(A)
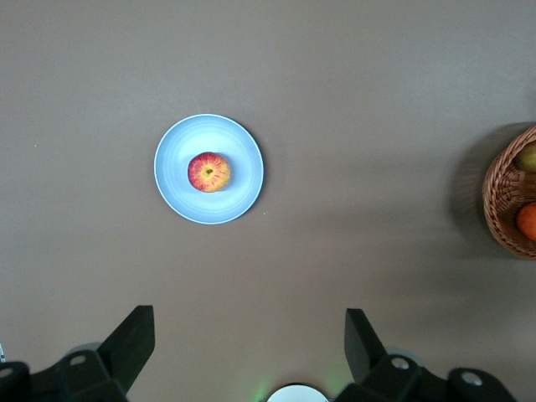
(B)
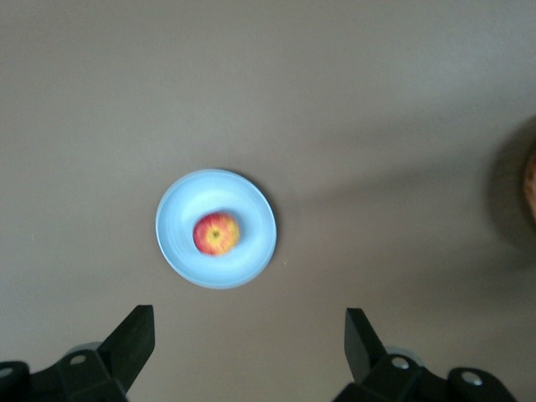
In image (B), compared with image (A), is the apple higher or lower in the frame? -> Lower
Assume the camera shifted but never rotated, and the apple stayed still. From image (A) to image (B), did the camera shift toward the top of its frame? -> Yes
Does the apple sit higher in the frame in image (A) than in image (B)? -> Yes
